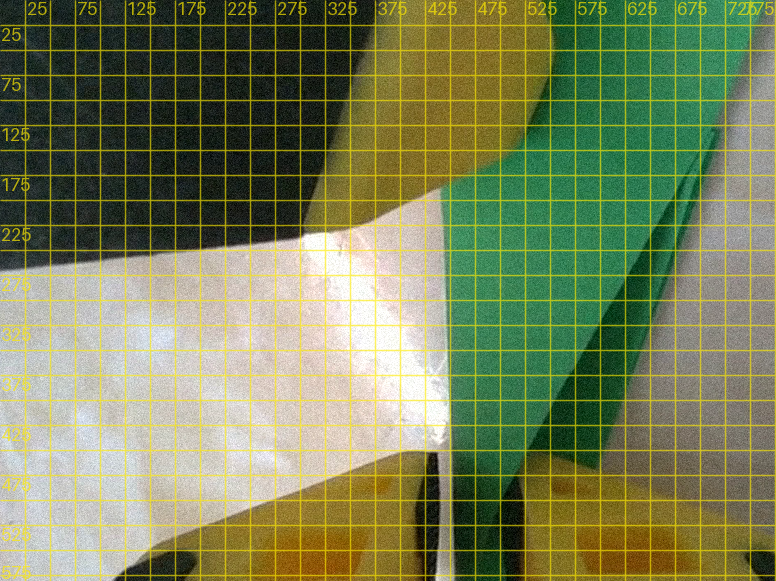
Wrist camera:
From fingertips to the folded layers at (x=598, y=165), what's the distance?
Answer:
Distance from the claw tips to the folded layers at (x=598, y=165) is estimated at 1.9 inches.
